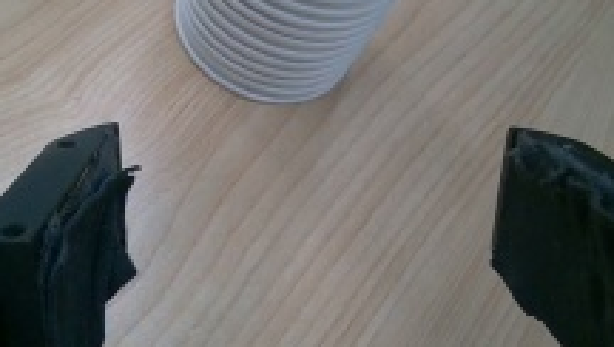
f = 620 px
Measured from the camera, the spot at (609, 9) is 32.1 cm away.
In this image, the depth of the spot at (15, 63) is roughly 19.8 cm.
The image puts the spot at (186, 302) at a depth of 18.1 cm.
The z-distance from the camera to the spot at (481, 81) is 26.7 cm.
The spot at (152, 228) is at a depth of 18.8 cm.
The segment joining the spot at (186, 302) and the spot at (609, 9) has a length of 26.3 cm.
